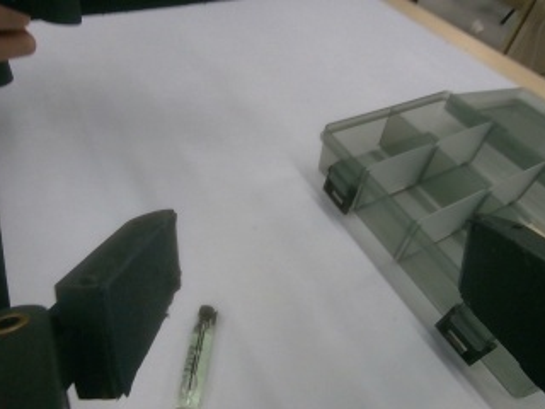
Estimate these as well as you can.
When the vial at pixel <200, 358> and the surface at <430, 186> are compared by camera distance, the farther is the surface at <430, 186>.
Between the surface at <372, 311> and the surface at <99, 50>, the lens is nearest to the surface at <372, 311>.
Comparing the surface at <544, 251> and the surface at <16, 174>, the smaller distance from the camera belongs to the surface at <544, 251>.
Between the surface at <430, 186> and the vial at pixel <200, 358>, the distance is 19.9 cm.
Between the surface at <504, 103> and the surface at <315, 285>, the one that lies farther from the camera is the surface at <504, 103>.
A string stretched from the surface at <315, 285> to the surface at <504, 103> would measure 28.6 cm.
